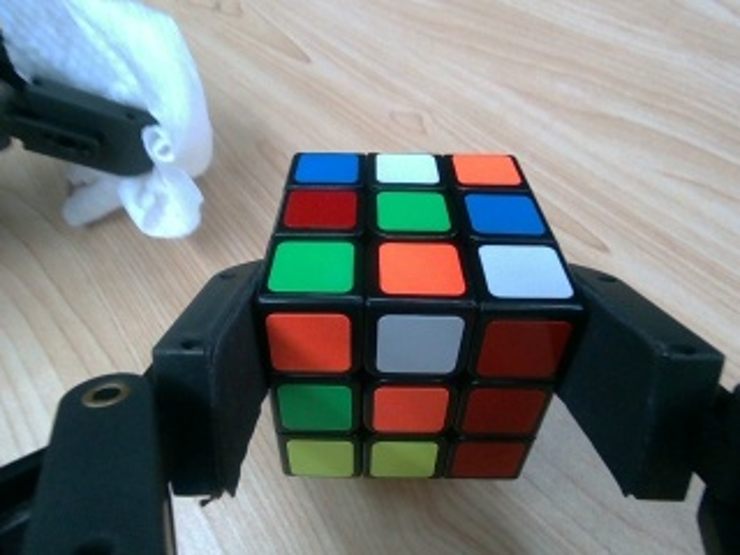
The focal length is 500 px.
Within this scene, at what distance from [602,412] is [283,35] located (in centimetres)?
27.1

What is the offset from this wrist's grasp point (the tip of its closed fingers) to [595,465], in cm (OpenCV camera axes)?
(5.6, 4.6, 2.8)

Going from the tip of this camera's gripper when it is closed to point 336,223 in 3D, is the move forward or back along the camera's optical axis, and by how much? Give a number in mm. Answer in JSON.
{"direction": "back", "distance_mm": 21}

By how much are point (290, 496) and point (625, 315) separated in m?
0.11

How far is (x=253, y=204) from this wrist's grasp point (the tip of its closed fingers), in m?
0.12

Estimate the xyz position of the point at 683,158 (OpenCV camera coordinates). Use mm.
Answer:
(125, -48, 202)

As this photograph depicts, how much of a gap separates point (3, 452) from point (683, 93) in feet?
0.98

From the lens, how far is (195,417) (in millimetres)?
63

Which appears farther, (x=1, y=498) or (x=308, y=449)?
(x=308, y=449)

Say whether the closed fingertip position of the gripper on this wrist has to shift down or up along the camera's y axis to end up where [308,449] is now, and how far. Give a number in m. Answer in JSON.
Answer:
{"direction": "down", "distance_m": 0.027}

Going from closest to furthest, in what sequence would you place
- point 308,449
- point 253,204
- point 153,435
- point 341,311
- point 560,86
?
point 153,435
point 341,311
point 308,449
point 253,204
point 560,86

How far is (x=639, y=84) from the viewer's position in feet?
0.76

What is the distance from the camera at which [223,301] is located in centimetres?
7.4

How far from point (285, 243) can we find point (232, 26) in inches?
10.20

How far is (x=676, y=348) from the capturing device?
0.06 metres

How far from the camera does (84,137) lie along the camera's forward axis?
153 mm

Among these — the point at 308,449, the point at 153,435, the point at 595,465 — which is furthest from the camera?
the point at 595,465

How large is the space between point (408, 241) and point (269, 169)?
147 mm

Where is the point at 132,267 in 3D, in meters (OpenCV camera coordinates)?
(-0.093, -0.004, 0.195)

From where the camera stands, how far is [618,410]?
73mm

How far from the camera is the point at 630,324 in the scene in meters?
0.07

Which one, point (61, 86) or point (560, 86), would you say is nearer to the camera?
point (61, 86)

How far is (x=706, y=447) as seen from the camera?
0.07 metres

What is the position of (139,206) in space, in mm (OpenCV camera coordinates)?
(-82, -25, 178)

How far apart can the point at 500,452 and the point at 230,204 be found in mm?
154

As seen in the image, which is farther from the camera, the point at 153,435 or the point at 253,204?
the point at 253,204

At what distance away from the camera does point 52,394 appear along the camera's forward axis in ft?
0.55
